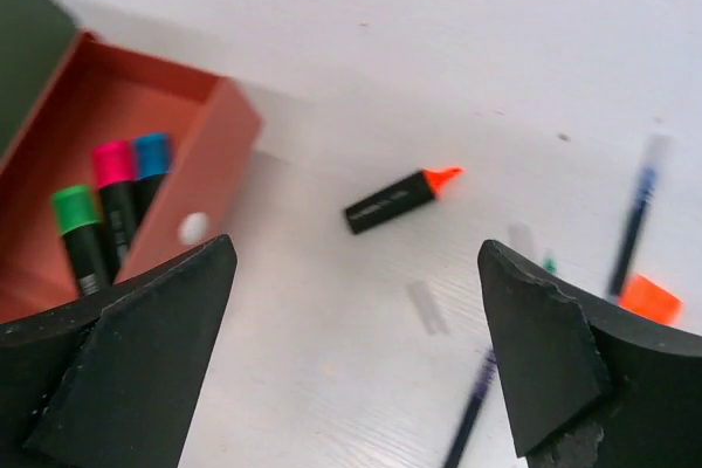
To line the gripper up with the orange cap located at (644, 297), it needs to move 7.7in to the right.
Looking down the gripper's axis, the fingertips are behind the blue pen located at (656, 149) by 6.8in.
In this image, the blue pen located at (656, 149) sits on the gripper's right.
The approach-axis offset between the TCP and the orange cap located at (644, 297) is 2.7in.
